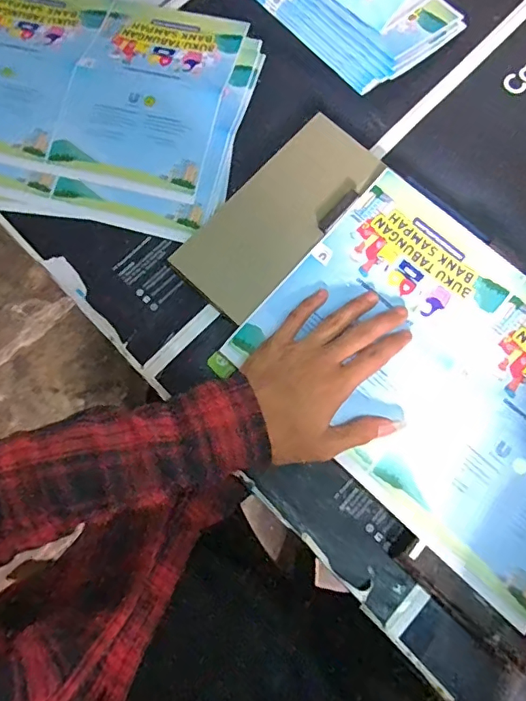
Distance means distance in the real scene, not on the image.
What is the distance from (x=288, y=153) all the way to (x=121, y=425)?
0.28 meters

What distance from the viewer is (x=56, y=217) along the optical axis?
0.48 meters

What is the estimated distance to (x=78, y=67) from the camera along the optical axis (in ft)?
1.59

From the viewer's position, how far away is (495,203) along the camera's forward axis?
47.7cm

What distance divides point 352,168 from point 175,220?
17.3cm

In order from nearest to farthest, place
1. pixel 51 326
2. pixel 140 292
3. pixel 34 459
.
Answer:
pixel 34 459 → pixel 140 292 → pixel 51 326

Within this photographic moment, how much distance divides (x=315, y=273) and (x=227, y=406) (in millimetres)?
142

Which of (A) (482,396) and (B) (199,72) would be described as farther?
(B) (199,72)

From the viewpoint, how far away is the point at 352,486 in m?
0.43

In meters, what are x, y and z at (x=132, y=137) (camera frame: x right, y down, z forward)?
(-0.131, -0.214, 0.480)

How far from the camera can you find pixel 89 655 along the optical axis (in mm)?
320

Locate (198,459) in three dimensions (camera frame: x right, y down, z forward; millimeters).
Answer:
(-43, 71, 351)

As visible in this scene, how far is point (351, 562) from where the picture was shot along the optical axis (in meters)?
0.42

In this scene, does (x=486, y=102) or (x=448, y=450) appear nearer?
(x=448, y=450)

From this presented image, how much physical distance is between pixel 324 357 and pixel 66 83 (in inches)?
15.18

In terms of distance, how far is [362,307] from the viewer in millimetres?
406

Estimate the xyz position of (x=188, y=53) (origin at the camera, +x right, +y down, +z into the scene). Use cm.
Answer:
(-7.9, -31.5, 49.2)

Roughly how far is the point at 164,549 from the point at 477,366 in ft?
0.99

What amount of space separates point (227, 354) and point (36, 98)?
334 mm

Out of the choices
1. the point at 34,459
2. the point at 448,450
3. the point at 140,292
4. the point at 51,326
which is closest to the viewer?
the point at 34,459

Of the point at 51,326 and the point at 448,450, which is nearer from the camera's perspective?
the point at 448,450

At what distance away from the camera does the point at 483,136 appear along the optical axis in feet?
1.56

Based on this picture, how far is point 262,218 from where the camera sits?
1.408 feet
